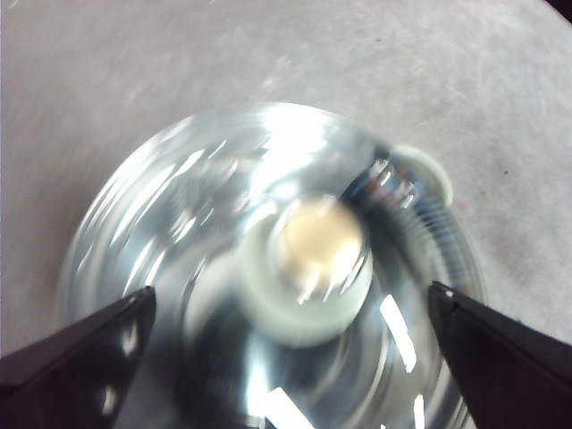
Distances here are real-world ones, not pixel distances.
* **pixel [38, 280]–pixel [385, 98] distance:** 417 mm
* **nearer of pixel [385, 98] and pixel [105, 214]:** pixel [105, 214]
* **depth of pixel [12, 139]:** 390 mm
